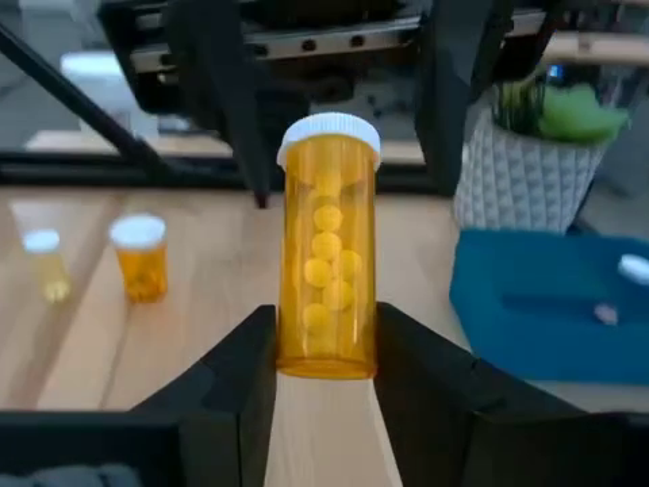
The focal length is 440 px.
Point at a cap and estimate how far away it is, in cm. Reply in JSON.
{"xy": [135, 234], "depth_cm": 36.3}
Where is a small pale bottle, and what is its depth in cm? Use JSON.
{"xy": [39, 238], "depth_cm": 35.6}
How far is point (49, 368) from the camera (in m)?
0.325
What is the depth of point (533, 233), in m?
0.397
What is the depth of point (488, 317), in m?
0.329
